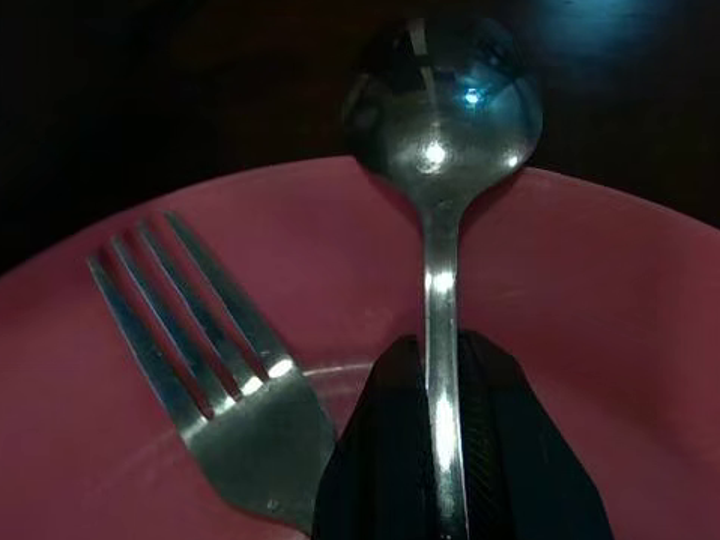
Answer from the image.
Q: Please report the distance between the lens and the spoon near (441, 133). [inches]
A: About 4.4in.
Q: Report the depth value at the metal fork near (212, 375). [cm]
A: About 10.5cm.
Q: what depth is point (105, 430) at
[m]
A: About 0.101m.
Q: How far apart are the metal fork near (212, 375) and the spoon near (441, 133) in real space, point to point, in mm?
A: About 59mm.
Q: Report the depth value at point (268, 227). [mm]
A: About 117mm.
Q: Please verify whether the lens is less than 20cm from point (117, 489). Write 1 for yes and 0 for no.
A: 1
